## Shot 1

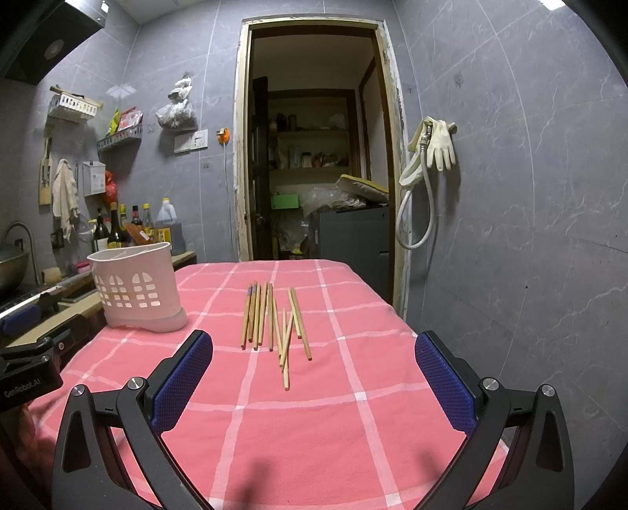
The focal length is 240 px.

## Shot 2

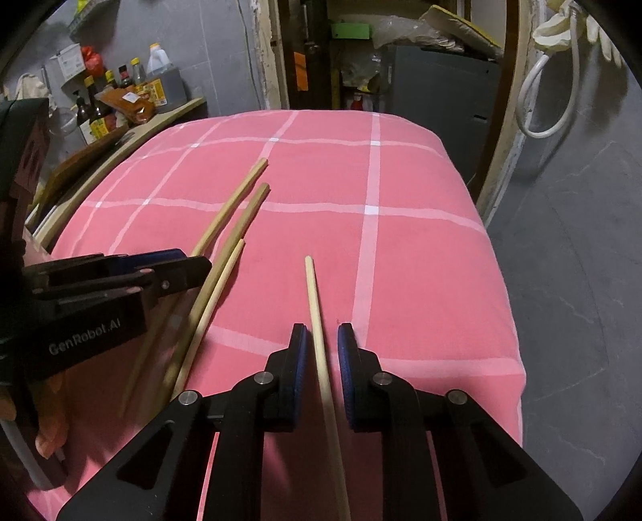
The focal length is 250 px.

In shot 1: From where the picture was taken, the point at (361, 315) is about 36 cm away.
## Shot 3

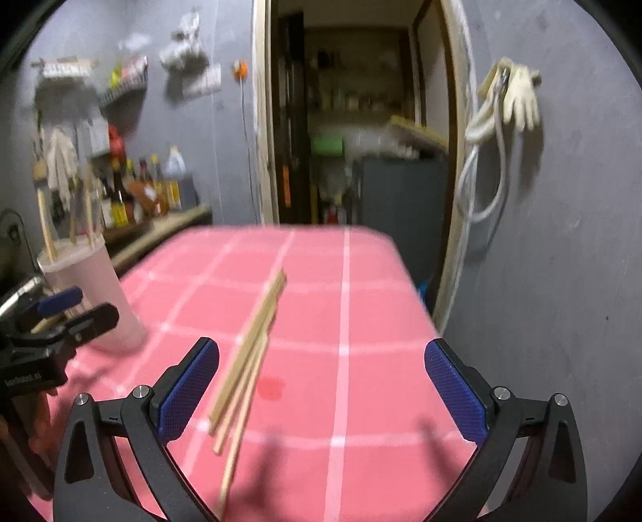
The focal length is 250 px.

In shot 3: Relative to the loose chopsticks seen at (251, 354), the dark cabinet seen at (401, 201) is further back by 90 cm.
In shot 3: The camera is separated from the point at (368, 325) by 26 cm.
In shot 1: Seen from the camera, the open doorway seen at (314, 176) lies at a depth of 222 cm.
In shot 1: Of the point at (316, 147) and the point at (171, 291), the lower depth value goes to the point at (171, 291).
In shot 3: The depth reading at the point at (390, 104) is 164 cm.
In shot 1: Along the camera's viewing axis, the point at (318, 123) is 208 cm out.
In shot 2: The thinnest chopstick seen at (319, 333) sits 12 cm from the camera.
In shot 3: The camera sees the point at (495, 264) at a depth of 71 cm.
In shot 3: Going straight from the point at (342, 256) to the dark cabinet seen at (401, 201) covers 88 cm.
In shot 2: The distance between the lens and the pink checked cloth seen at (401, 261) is 14 cm.
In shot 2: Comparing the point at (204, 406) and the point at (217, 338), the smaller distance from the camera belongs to the point at (204, 406).
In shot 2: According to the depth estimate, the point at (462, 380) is 10 cm from the camera.
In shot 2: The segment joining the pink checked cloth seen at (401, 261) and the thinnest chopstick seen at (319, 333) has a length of 7 cm.
